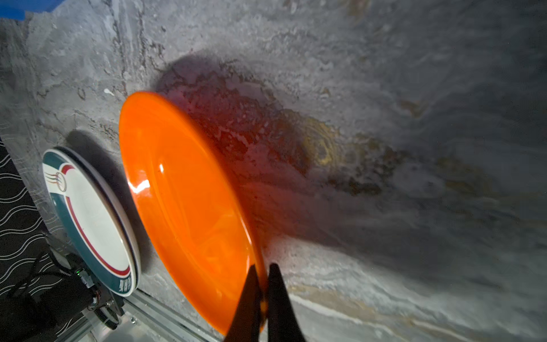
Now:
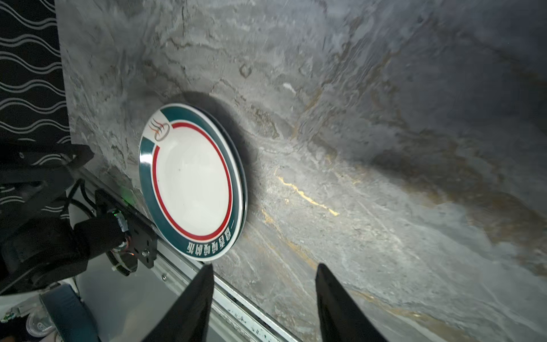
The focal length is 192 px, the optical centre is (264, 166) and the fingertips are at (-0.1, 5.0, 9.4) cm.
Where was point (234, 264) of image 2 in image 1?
[165, 288]
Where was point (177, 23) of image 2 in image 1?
[34, 76]
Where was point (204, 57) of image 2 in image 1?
[58, 96]
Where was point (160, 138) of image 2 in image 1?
[63, 187]
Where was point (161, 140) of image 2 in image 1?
[65, 190]
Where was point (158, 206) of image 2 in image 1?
[92, 254]
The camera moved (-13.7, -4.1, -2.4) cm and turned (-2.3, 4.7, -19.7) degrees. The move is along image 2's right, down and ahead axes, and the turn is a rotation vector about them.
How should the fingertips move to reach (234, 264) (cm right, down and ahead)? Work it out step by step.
In image 1: (165, 288)
Lens distortion: small
Without the rotation = (165, 288) rotated by (2.3, -4.7, 19.7) degrees = (111, 240)
Parallax in x = 111 − 234 = -123 px
Pixels from centre = 111 − 264 = -153 px
Depth = (focal length × move right − pixels from centre × move ahead) / parallax = (192 × (-13.7) − (-153) × (-2.4)) / (-123) = (-2630.4 − 367.2) / (-123) = -2997.6 / (-123) = 24.4 cm
Right of the camera ≈ -3.7 cm
Down from the camera ≈ 11.7 cm
From the fingertips = (right, down, depth) − fingertips = (-3.7, 11.7, 24.4) − (-0.1, 5.0, 9.4) = (-3.6, 6.7, 15.0) cm
If I closed now, would that point be between the fingertips? no
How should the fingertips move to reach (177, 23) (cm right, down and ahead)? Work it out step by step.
In image 1: (34, 76)
Lens distortion: small
Without the rotation = (34, 76) rotated by (2.3, -4.7, 19.7) degrees = (37, -29)
Parallax in x = 37 − 177 = -140 px
Pixels from centre = 37 − 264 = -227 px
Depth = (focal length × move right − pixels from centre × move ahead) / parallax = (192 × (-13.7) − (-227) × (-2.4)) / (-140) = (-2630.4 − 544.8) / (-140) = -3175.2 / (-140) = 22.7 cm
Right of the camera ≈ -10.3 cm
Down from the camera ≈ -15.8 cm
From the fingertips = (right, down, depth) − fingertips = (-10.3, -15.8, 22.7) − (-0.1, 5.0, 9.4) = (-10.2, -20.8, 13.3) cm
If I closed now, would that point be between the fingertips? no
